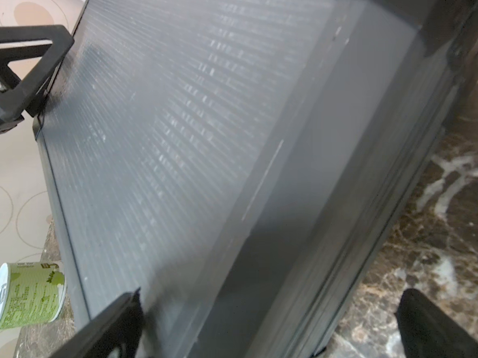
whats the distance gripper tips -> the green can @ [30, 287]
0.411 metres

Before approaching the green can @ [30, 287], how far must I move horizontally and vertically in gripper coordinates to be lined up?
0.307 metres to the left, then 0.212 metres down

